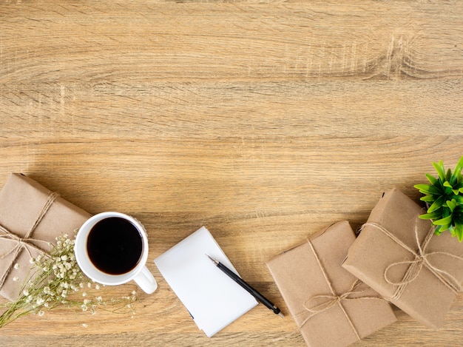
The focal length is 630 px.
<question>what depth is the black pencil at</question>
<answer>83.6 cm</answer>
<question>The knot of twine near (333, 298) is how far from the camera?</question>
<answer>82.2 cm</answer>
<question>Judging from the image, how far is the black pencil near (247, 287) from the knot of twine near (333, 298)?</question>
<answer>11.4 cm</answer>
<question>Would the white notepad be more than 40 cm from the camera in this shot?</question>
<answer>Yes</answer>
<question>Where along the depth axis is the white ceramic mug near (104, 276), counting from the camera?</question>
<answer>78.7 cm</answer>
